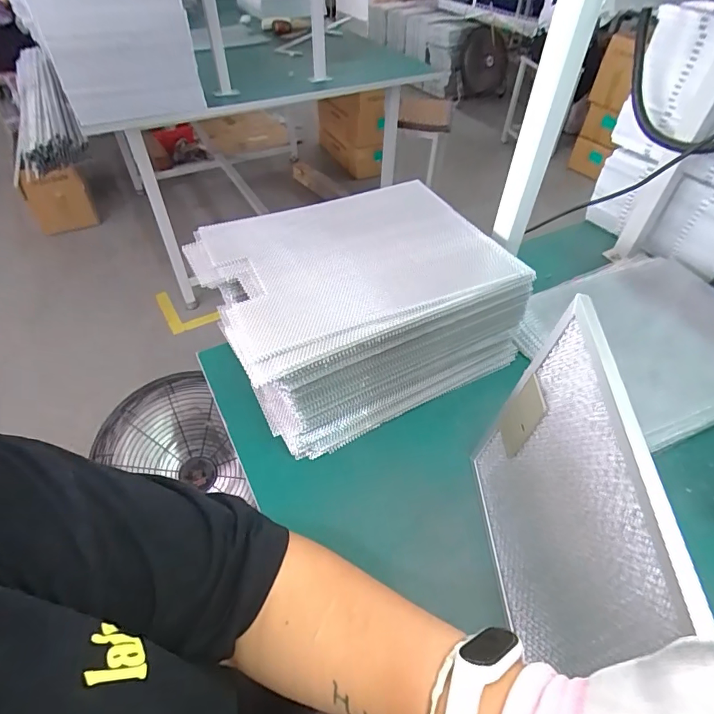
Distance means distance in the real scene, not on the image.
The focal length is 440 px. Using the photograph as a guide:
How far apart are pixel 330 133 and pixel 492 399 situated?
241.6 centimetres

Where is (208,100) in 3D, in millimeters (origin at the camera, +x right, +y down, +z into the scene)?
(-449, -778, 1335)

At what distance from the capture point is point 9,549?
20.4cm

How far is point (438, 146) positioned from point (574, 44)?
1.542 metres

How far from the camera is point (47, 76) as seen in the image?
1616 mm

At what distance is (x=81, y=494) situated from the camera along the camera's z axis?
242 mm

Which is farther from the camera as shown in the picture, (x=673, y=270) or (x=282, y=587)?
(x=673, y=270)

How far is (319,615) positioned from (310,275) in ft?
1.135

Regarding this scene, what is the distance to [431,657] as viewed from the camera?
248 millimetres

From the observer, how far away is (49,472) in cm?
23.6

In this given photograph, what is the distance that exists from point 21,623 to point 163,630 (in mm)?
82

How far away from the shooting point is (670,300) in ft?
2.231

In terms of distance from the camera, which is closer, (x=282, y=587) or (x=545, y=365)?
(x=282, y=587)

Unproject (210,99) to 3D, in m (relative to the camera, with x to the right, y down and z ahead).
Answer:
(-0.439, -0.775, 1.322)

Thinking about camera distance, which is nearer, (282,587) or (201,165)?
(282,587)

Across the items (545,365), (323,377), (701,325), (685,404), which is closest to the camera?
(545,365)

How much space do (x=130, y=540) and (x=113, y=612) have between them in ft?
0.116

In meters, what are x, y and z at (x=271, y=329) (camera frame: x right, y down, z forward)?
(-0.087, -0.028, 0.449)

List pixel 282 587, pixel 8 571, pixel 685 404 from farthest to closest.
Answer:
pixel 685 404 → pixel 282 587 → pixel 8 571

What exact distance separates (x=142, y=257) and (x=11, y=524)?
1.973 metres

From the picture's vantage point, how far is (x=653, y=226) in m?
0.779

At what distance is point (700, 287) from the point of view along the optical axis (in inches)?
27.94

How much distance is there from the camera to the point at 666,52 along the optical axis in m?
0.668
